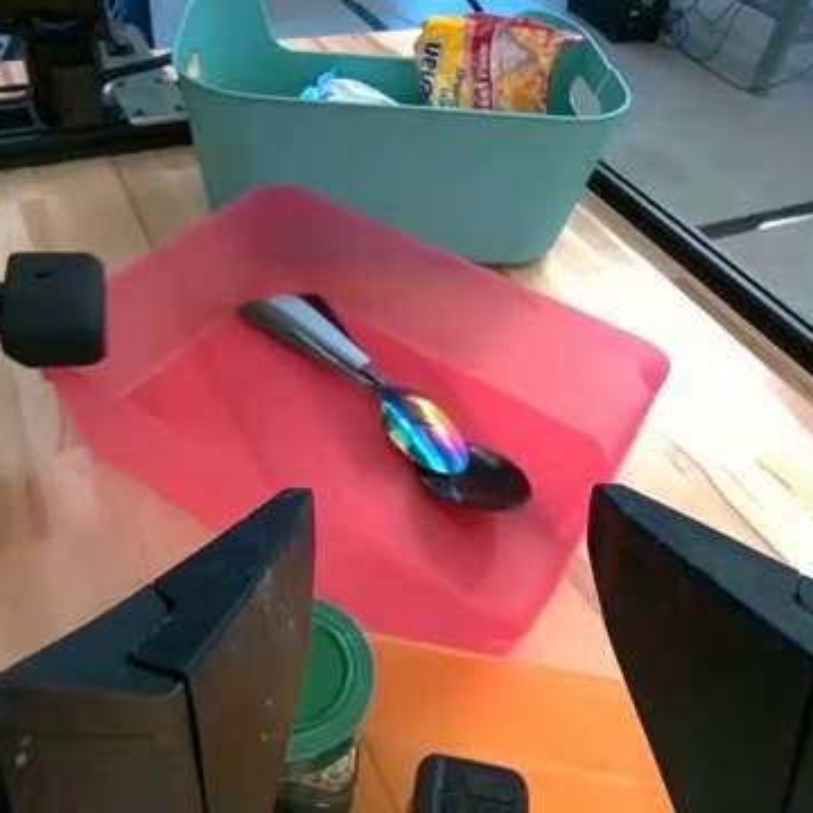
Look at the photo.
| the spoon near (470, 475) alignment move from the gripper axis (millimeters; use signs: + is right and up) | [21, -99] |
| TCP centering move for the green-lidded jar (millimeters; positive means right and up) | [-32, -103] |
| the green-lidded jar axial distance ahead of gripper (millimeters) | 48 |
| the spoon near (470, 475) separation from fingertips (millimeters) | 241 |
